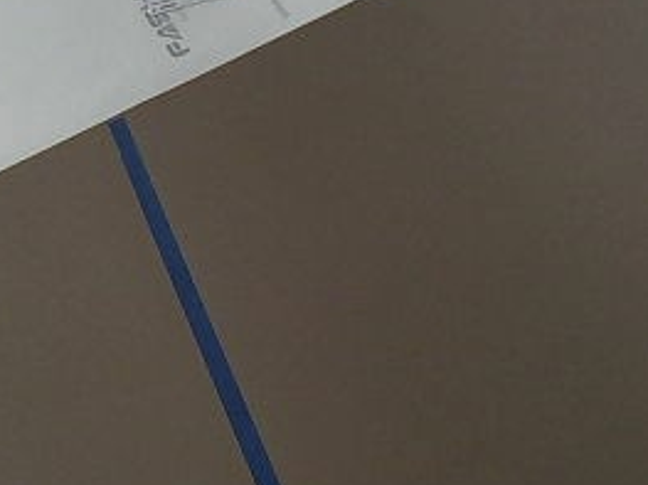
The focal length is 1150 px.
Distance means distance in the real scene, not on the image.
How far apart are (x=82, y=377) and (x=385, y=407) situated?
0.493 ft

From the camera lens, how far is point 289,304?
0.55 metres

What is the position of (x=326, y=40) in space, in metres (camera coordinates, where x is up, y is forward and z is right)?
(0.108, 0.627, 0.001)

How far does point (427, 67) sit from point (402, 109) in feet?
0.09

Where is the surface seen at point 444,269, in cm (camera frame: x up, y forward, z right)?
(-1.3, 54.1, 5.7)

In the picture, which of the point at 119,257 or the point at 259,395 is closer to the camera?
the point at 259,395

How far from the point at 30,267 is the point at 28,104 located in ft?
0.75

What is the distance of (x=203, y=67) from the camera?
76.9 centimetres

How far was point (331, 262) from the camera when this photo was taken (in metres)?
0.56

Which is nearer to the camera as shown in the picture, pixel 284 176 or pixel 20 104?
pixel 284 176

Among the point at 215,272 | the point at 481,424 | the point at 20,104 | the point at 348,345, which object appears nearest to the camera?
the point at 481,424

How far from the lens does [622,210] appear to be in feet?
1.77

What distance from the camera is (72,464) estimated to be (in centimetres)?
52.7

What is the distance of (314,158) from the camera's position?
0.59 metres

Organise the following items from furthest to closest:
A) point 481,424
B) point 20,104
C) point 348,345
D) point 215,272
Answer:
point 20,104, point 215,272, point 348,345, point 481,424

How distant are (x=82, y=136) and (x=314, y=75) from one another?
0.13 metres

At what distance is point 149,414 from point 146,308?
5.7cm

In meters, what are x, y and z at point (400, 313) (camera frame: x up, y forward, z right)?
(-0.033, 0.534, 0.035)

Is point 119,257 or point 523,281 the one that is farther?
point 119,257

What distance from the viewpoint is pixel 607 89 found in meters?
0.57

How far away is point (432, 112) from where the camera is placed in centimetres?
58.9

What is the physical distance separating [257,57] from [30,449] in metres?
0.24

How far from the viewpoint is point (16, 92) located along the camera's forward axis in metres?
0.79
